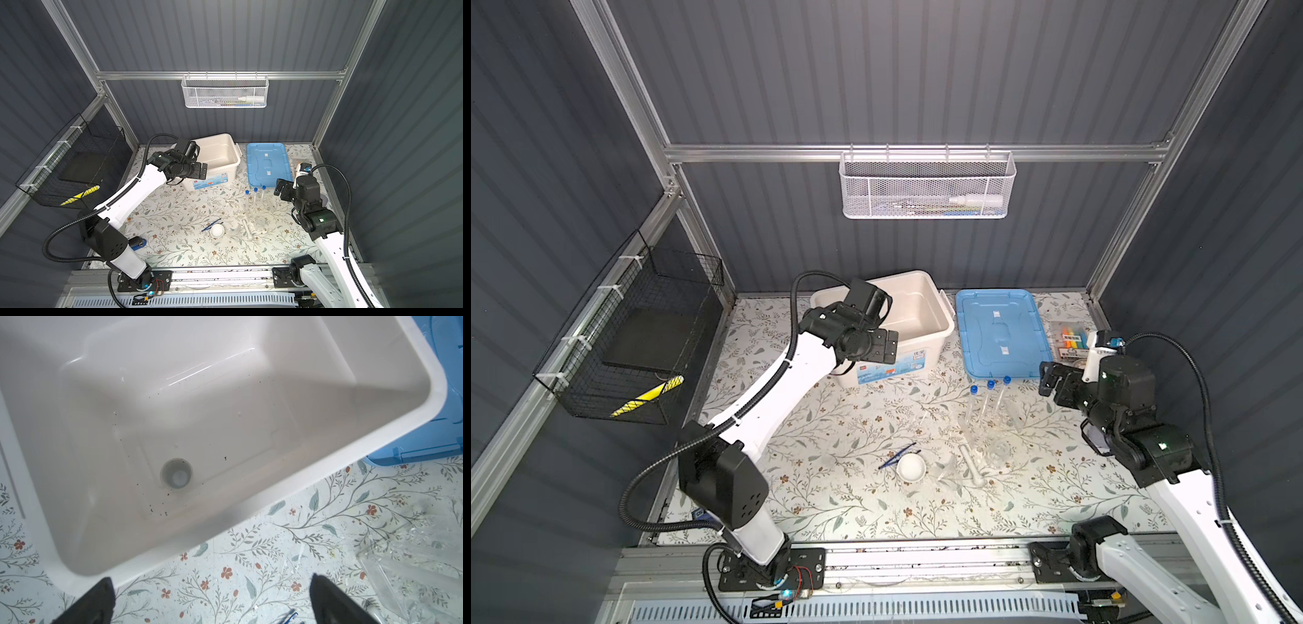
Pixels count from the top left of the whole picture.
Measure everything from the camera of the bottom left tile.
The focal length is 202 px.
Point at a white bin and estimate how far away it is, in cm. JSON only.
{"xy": [391, 423], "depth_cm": 15.1}
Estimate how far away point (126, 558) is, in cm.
14.4
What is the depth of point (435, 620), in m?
0.297
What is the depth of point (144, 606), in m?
0.292
